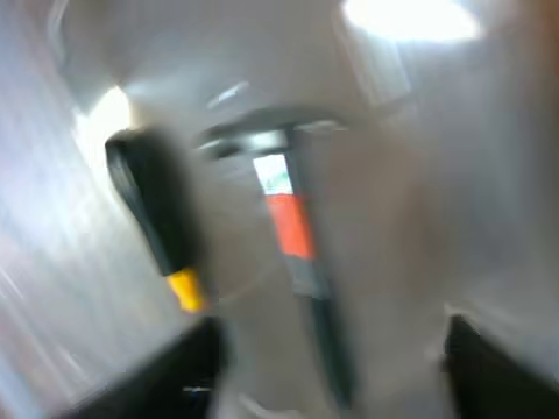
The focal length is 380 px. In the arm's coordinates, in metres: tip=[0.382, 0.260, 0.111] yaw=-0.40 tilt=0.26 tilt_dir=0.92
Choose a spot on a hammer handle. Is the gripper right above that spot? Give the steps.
Hammer handle: pixel (302, 262)
Going straight down, the gripper lands at: (313, 231)
Error right in the picture ≈ -0.006 m
Error up in the picture ≈ -0.019 m
Picture right, in the arm's axes = (cos(yaw), sin(yaw)) = (cos(-0.40), sin(-0.40)) = (0.921, -0.389)
Picture up, in the arm's axes = (-sin(yaw), cos(yaw)) = (0.389, 0.921)
Move = error right × picture right + error up × picture up = -0.006 × (0.921, -0.389) + (-0.019) × (0.389, 0.921) = (-0.013, -0.015) m
Target = tip + move = (0.382, 0.260) + (-0.013, -0.015) = (0.369, 0.245) m
Distance to move = √((-0.013)² + (-0.015)²) = 0.01985 m
Lined up (within 0.02 m)? 0.01985 < 0.02, so yes
